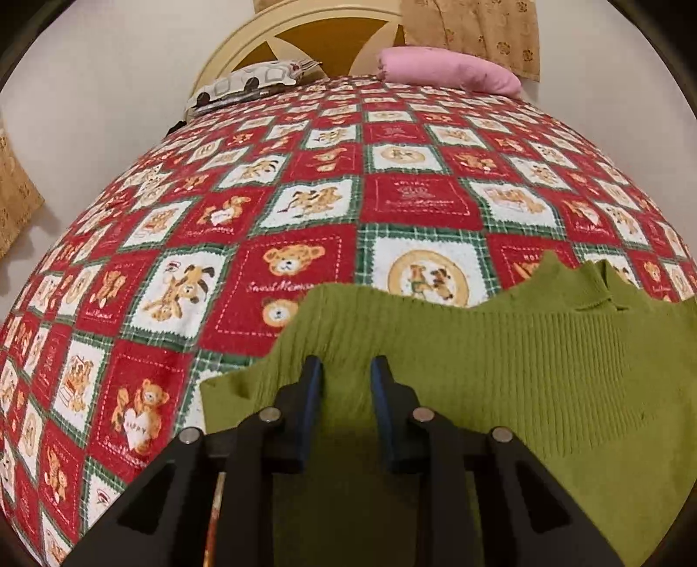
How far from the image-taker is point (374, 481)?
0.084 meters

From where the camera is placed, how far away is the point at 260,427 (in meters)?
0.069

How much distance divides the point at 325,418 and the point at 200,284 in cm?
13.7

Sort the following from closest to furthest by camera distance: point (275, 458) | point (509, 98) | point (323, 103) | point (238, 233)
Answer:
point (275, 458), point (238, 233), point (323, 103), point (509, 98)

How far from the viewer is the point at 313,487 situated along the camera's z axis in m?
0.084

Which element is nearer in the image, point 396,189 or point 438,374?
point 438,374

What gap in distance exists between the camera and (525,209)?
0.183 meters

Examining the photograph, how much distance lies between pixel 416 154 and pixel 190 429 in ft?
1.033

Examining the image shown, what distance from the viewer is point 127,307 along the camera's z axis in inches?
6.65

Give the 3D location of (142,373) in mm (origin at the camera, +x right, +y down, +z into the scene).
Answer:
(-130, 50, 135)

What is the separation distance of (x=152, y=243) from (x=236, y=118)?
59.6cm

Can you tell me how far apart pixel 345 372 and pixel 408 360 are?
2.8 cm

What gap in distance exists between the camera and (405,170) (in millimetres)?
239

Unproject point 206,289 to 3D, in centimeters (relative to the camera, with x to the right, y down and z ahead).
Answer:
(-9.5, -0.6, 17.3)

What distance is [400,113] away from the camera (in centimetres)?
39.5

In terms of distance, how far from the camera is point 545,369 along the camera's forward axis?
0.320 ft

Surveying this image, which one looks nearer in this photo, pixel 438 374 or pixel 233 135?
pixel 438 374
